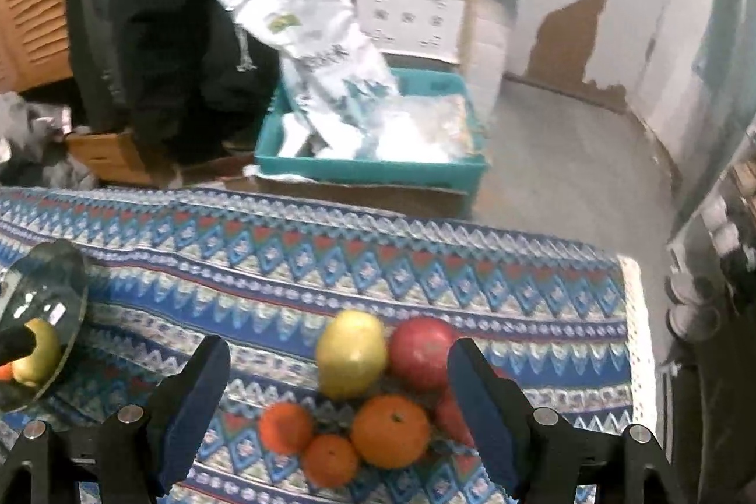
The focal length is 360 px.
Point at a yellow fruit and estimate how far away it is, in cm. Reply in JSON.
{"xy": [351, 353], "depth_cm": 28.1}
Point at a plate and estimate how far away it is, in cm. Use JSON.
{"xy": [47, 285], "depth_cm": 38.4}
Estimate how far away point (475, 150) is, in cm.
49.2
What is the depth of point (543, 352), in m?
0.319
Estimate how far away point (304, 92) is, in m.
0.542
